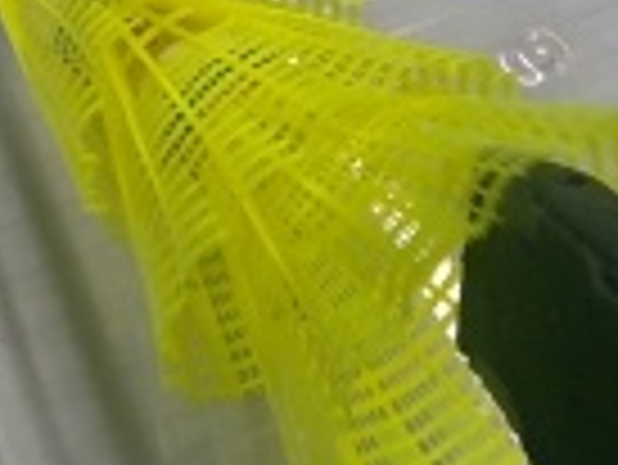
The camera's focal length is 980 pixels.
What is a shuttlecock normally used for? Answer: A shuttlecock is normally hit back and forth with rackets in the game of badminton.
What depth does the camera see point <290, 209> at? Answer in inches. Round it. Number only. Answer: 4
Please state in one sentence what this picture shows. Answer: The picture shows a blurry close-up of a bright yellow, mesh-like skirt that resembles that of a plastic shuttlecock, in front of a pale grey surface.
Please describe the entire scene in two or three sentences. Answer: A bright yellow, translucent mesh object with ribs fanning outward, resembling a synthetic shuttlecock, dominates the view. A dark, rounded shape is visible on the right, and the background is a pale grey surface with a darker band on the left. The image is somewhat blurred.
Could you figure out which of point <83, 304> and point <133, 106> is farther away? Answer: point <83, 304>
